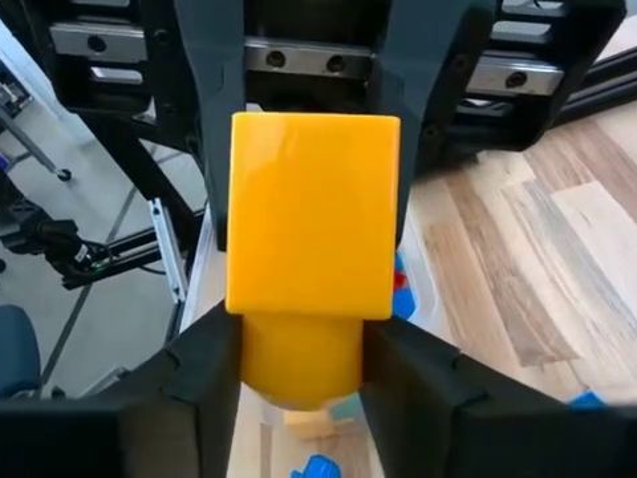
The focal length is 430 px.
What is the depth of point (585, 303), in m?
0.354
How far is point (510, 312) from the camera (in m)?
0.379
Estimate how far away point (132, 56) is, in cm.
14.4
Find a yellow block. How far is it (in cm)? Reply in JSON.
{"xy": [315, 161], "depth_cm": 8.4}
